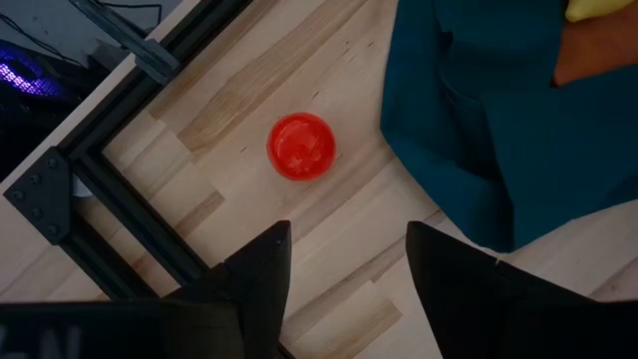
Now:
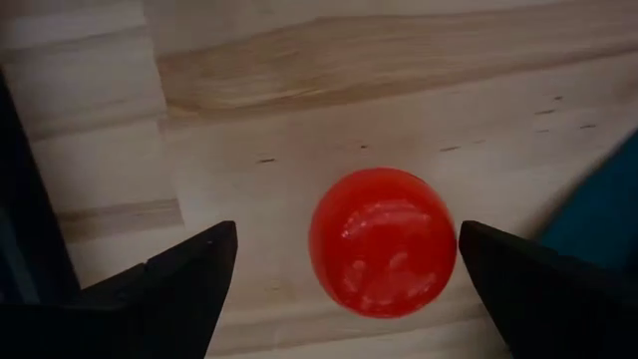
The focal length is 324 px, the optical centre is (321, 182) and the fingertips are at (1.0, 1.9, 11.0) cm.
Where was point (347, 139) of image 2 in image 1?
[269, 118]
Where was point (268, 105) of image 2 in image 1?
[230, 125]
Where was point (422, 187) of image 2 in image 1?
[302, 113]
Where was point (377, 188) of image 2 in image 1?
[282, 123]
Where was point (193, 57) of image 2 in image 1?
[190, 126]
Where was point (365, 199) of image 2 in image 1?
[278, 130]
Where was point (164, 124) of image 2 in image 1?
[194, 160]
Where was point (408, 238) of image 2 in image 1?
[303, 135]
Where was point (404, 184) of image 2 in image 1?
[292, 116]
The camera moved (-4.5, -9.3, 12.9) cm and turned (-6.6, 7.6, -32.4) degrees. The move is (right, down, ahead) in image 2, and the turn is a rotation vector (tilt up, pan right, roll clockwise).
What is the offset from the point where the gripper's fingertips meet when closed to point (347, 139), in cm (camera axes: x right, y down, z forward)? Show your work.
Match in image 1: (269, 118)
Lens distortion: small
Without the rotation = (269, 118) rotated by (6.6, -7.6, 32.4) degrees = (280, 47)
Shift in y = 47 - 139 = -92 px
Pixels from centre = 47 - 182 = -135 px
Depth = (focal length * move down - pixels from centre * move ahead) / shift = (324 * (-9.3) - (-135) * 12.9) / (-92) = (-3013.2 - (-1741.5)) / (-92) = -1271.7 / (-92) = 13.8 cm
Right of the camera = (x - centre x) * depth / focal length = (347 - 321) * 13.8 / 324 = 1.1 cm
Down from the camera = (y - centre y) * depth / focal length = (139 - 182) * 13.8 / 324 = -1.8 cm
From the fingertips = (right, down, depth) - fingertips = (1.1, -1.8, 13.8) - (1.0, 1.9, 11.0) = (0.1, -3.7, 2.8) cm
If I closed now, would that point be between the fingertips? no
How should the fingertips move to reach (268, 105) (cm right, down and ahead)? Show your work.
Match in image 1: (230, 125)
Lens distortion: small
Without the rotation = (230, 125) rotated by (6.6, -7.6, 32.4) degrees = (240, 28)
Shift in y = 28 - 105 = -77 px
Pixels from centre = 28 - 182 = -154 px
Depth = (focal length * move down - pixels from centre * move ahead) / shift = (324 * (-9.3) - (-154) * 12.9) / (-77) = (-3013.2 - (-1986.6)) / (-77) = -1026.6 / (-77) = 13.3 cm
Right of the camera = (x - centre x) * depth / focal length = (268 - 321) * 13.3 / 324 = -2.2 cm
Down from the camera = (y - centre y) * depth / focal length = (105 - 182) * 13.3 / 324 = -3.2 cm
From the fingertips = (right, down, depth) - fingertips = (-2.2, -3.2, 13.3) - (1.0, 1.9, 11.0) = (-3.2, -5.1, 2.3) cm
If I closed now, would that point be between the fingertips? no
